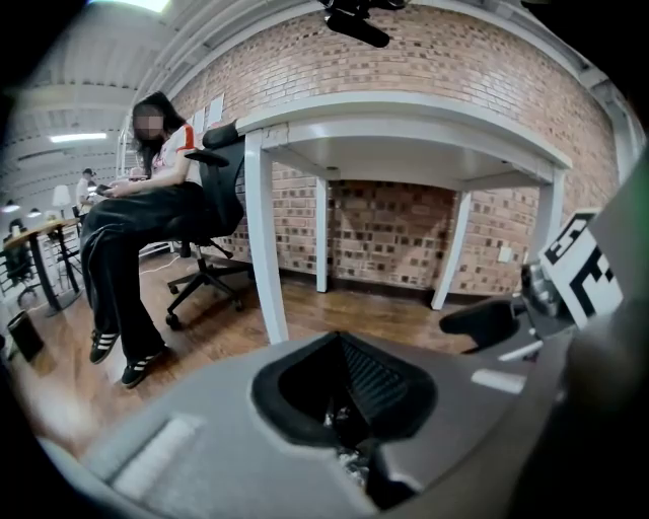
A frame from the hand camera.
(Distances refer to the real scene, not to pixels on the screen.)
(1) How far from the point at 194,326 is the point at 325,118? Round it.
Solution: approximately 94 centimetres
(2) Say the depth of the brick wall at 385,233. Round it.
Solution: approximately 80 centimetres
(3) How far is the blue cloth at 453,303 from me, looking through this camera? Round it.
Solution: I don't see the blue cloth anywhere in the frame.
